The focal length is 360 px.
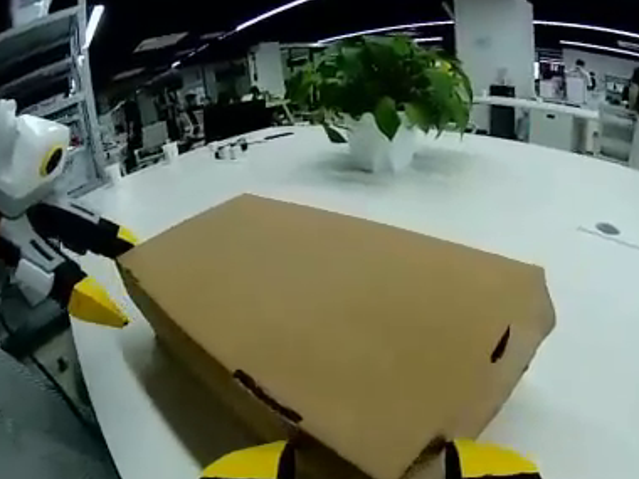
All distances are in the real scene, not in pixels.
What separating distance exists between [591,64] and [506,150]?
6272mm

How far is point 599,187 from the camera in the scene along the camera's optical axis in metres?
0.554

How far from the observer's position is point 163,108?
5658mm

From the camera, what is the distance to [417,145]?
0.953m

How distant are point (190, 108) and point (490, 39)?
16.613ft

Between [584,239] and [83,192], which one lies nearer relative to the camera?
[584,239]

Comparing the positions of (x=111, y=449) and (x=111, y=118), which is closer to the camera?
(x=111, y=449)

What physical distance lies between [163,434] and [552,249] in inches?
17.46

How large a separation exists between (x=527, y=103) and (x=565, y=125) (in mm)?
534

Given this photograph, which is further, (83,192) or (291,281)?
(83,192)

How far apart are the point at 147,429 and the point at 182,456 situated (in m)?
0.045

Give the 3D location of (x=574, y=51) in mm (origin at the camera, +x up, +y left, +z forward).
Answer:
(3664, -4337, 4516)

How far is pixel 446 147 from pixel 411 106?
36.7 centimetres

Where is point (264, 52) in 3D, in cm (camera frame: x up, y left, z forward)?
(353.9, 111.3, 600.4)

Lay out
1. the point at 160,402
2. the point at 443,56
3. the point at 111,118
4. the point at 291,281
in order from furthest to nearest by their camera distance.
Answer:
the point at 111,118, the point at 443,56, the point at 160,402, the point at 291,281

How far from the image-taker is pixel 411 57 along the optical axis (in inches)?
23.20

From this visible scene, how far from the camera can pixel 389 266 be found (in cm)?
17.7

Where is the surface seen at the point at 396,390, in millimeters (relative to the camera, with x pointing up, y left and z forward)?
(-52, -26, 112)

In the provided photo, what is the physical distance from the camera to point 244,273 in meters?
0.200

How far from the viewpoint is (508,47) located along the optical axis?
4.401 metres

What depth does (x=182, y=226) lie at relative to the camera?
28.9 centimetres

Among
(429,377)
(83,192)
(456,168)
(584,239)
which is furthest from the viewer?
(83,192)

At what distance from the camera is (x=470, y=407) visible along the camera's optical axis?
0.108 meters
